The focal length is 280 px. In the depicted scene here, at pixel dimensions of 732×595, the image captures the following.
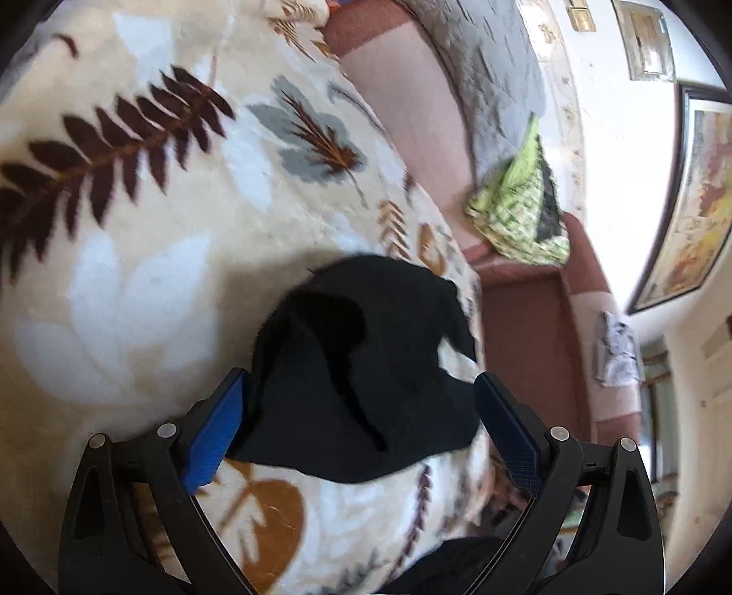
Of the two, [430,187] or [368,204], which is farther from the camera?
[430,187]

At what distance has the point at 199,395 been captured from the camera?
3.84 inches

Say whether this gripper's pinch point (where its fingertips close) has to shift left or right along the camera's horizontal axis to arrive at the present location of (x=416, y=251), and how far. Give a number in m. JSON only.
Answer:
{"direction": "right", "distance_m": 0.082}

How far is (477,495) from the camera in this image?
1.597 ft

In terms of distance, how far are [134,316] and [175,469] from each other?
0.193 feet

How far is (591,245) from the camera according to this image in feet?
2.81

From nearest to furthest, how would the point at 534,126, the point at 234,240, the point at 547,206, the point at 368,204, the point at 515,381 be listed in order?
the point at 234,240
the point at 368,204
the point at 534,126
the point at 547,206
the point at 515,381

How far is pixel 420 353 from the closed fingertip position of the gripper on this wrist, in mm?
136

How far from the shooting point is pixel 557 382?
705 millimetres

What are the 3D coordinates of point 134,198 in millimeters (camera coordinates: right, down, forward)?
(-97, -43, 85)

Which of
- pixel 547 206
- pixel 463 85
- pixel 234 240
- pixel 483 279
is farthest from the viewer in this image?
pixel 483 279

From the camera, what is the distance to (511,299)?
3.056 ft

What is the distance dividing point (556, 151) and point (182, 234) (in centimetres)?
112.1

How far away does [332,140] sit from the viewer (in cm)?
25.0

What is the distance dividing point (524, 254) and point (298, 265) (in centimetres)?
84.5

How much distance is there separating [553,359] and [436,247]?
0.60m

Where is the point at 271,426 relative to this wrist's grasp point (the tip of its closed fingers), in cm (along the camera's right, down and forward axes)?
(-3.9, 2.0, -2.2)

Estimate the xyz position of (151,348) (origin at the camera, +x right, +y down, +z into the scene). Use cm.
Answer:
(-8.0, 1.8, 8.4)

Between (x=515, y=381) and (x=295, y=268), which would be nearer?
(x=295, y=268)

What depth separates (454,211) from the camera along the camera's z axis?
0.69 meters

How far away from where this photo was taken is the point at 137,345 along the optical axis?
0.260ft

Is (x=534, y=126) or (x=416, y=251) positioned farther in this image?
(x=534, y=126)

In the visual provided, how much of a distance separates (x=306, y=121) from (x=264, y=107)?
0.06 metres

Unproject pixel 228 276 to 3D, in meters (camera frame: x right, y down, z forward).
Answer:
(-0.065, -0.011, 0.127)

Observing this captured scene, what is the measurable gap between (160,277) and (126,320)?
0.96 inches

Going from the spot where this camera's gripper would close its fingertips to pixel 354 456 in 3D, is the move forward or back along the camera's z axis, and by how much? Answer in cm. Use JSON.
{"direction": "forward", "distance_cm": 2.5}

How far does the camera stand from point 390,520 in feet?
0.64
